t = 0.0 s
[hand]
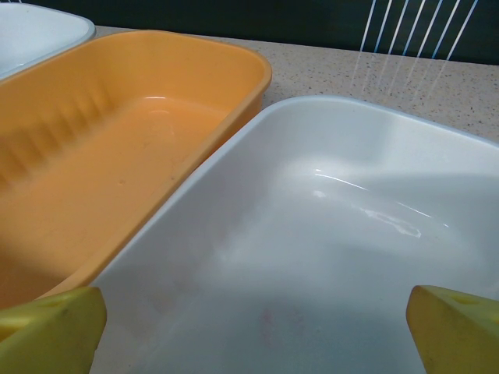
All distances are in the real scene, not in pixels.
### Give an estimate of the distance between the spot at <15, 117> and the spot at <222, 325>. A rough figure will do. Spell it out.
twenty-one centimetres

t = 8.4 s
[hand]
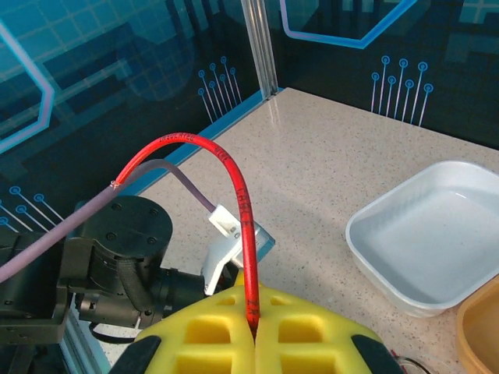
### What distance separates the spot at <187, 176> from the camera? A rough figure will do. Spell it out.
sixty-nine centimetres

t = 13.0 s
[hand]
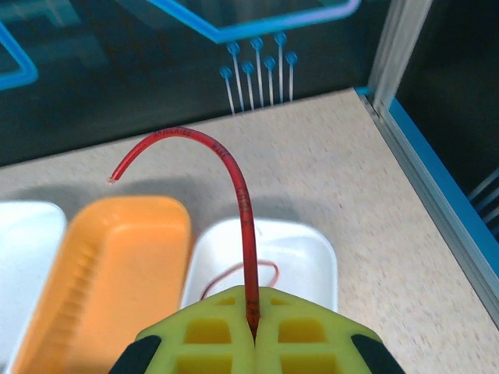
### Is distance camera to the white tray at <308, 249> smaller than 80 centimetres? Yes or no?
yes

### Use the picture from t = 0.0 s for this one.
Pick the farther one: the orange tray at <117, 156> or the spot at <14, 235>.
the orange tray at <117, 156>

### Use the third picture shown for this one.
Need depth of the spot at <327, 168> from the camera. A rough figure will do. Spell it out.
forty-eight centimetres

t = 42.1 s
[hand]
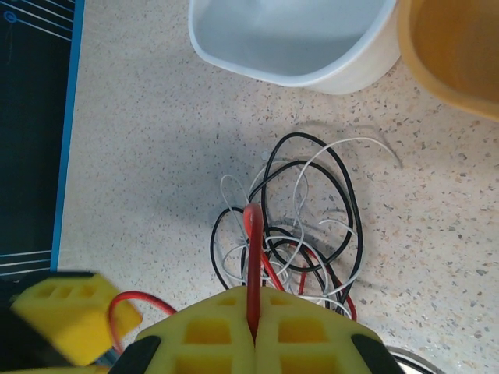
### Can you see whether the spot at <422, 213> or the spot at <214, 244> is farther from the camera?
the spot at <214, 244>

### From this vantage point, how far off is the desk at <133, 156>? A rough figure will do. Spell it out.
forty-one centimetres

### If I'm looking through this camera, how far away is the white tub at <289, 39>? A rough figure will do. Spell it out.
twenty-five centimetres

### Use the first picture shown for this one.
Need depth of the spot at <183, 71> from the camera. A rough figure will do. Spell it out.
twenty-seven centimetres

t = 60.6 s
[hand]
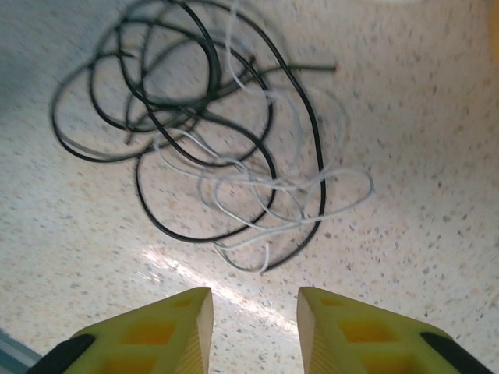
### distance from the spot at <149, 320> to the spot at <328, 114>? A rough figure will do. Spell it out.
sixteen centimetres

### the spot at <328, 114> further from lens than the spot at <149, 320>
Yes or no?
yes

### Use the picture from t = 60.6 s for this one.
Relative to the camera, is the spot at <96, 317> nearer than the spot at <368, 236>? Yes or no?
no

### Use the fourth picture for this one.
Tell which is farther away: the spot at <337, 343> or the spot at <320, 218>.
the spot at <320, 218>

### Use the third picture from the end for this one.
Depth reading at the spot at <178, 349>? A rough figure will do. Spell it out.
six centimetres

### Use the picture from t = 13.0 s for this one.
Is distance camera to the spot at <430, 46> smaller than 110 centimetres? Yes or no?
yes

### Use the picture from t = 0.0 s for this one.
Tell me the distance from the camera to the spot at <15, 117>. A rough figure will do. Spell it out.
twenty-two centimetres

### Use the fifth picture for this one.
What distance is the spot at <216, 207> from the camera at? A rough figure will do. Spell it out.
twenty-one centimetres

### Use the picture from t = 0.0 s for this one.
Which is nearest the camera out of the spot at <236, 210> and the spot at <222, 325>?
the spot at <222, 325>

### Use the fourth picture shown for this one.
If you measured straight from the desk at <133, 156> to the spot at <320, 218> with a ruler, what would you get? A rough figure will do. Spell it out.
twenty-eight centimetres

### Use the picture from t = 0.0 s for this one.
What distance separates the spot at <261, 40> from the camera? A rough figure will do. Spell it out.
forty-two centimetres

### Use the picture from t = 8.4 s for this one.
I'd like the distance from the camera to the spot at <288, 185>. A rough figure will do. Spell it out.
sixty centimetres

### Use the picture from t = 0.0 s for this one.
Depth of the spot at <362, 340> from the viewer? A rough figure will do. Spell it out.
fifteen centimetres

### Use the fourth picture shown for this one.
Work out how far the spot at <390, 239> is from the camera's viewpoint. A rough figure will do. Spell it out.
twenty centimetres

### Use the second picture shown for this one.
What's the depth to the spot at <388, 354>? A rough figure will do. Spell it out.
six centimetres

